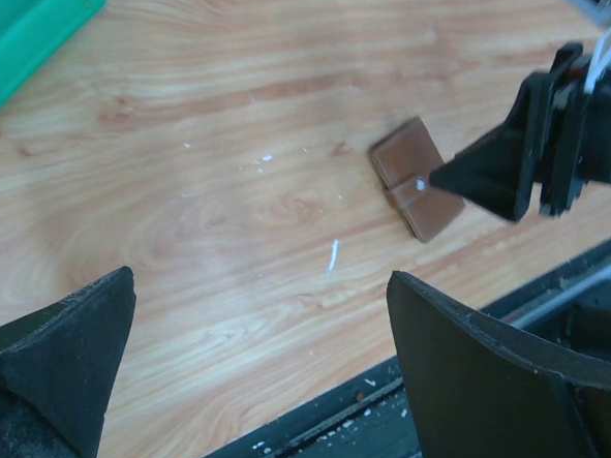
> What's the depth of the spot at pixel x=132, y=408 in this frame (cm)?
31.6 centimetres or so.
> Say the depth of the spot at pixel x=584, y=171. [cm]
I'd estimate 29.4 centimetres.
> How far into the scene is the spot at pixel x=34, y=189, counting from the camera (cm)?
It's roughly 29.2 centimetres from the lens.
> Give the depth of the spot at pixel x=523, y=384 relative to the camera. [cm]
Roughly 7.6 centimetres.
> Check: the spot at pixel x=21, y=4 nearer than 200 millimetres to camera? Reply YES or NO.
NO
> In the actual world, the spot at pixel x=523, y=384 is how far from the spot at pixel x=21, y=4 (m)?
0.367 metres
